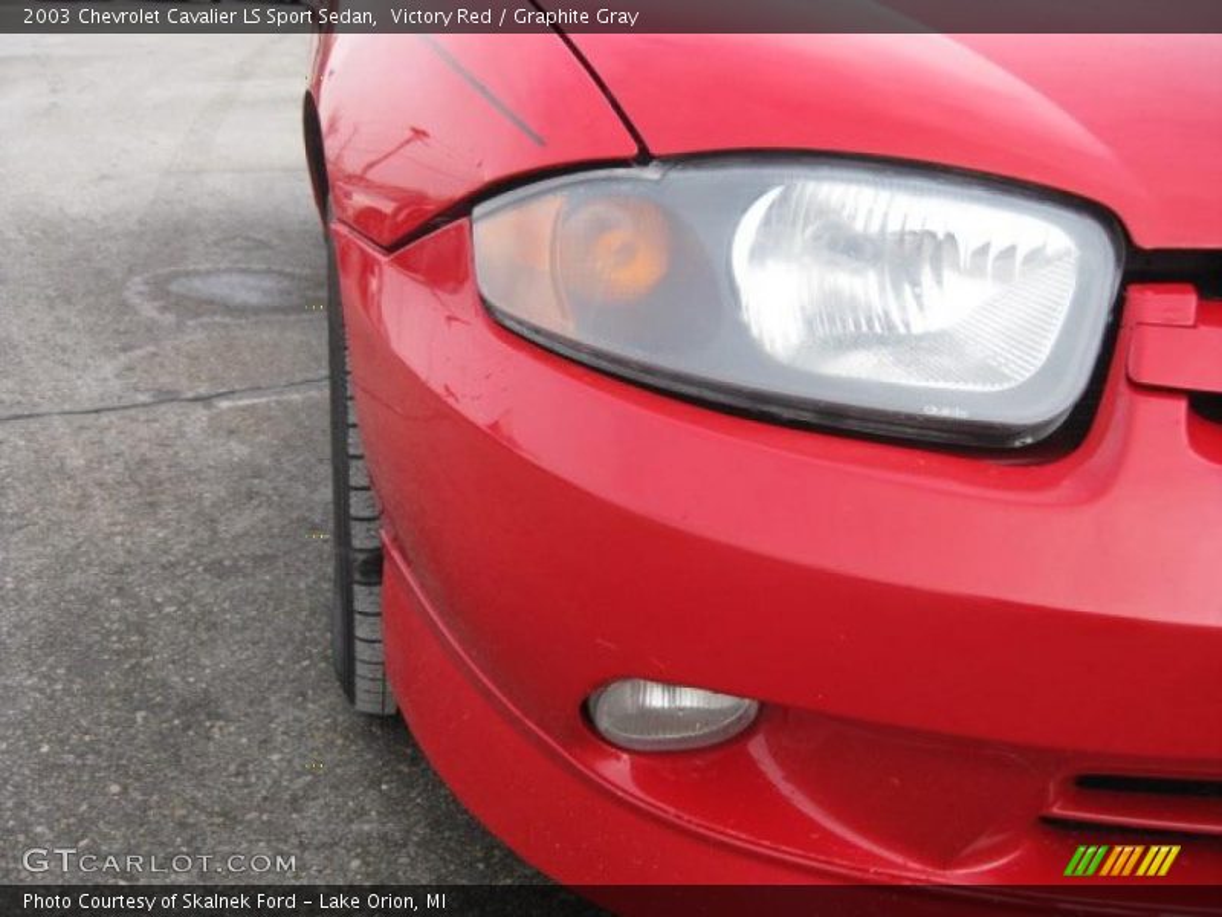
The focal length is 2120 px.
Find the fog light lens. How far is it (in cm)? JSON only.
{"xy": [668, 716], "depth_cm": 142.7}
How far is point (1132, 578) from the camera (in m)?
1.297
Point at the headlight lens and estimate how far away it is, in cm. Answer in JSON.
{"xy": [813, 289], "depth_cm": 140.6}
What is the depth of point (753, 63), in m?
1.438
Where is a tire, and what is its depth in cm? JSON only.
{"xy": [350, 531], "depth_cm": 186.6}
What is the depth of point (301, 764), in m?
1.902
